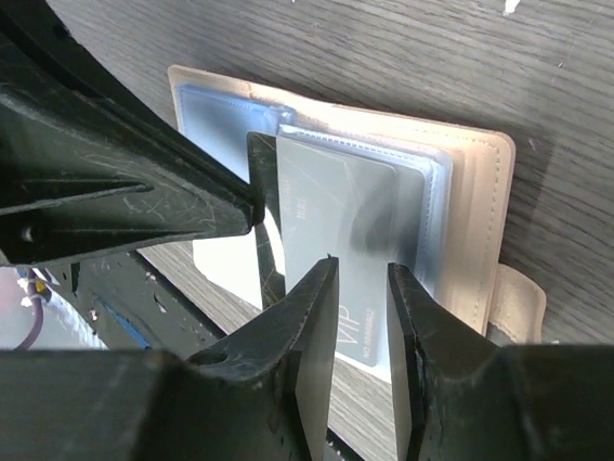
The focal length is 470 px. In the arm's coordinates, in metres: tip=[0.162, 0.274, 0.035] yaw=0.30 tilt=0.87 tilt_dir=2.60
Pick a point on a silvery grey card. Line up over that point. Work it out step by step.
Silvery grey card: at (338, 201)
Where the gripper would land: (376, 263)
Gap right in the picture ≈ -0.015 m
Gap up in the picture ≈ 0.019 m
Picture right, in the arm's axes = (cos(yaw), sin(yaw)) = (cos(0.30), sin(0.30)) = (0.955, 0.296)
Picture up, in the arm's axes = (-sin(yaw), cos(yaw)) = (-0.296, 0.955)
Move = gap right · picture right + gap up · picture up = -0.015 · (0.955, 0.296) + 0.019 · (-0.296, 0.955) = (-0.020, 0.014) m
New position = tip + move = (0.162, 0.274) + (-0.020, 0.014) = (0.142, 0.288) m
Length of the move = √((-0.020)² + 0.014²) = 0.024 m
Lined up already (within 0.02 m)? 0.024 ≥ 0.02, so no
